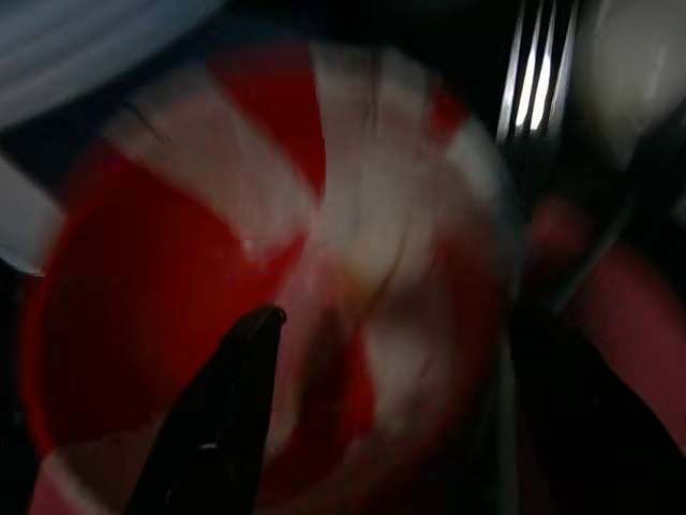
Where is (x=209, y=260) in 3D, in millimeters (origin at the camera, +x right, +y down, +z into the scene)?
(-63, 1, 203)

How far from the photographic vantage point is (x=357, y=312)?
0.18 m

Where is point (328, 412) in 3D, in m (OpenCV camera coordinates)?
(-0.006, 0.061, 0.171)

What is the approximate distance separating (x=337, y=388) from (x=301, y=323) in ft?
0.11

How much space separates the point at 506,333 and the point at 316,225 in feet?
0.35

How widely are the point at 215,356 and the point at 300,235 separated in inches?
4.77

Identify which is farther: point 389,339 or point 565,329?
point 389,339

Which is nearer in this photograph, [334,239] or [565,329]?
[565,329]

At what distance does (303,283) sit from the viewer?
197mm

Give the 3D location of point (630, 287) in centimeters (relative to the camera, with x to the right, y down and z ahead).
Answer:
(9.3, 1.0, 14.2)

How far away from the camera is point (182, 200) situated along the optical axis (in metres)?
0.20

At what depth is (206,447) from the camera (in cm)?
6.5

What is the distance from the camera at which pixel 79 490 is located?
0.12 meters

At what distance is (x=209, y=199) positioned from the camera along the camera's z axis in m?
0.20

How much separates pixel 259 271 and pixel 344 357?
0.06 metres

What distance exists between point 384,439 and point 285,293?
0.08 m

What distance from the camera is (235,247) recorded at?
0.20 metres

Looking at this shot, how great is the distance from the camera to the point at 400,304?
171mm

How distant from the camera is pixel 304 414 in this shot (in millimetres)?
173

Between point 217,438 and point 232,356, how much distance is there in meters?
0.02
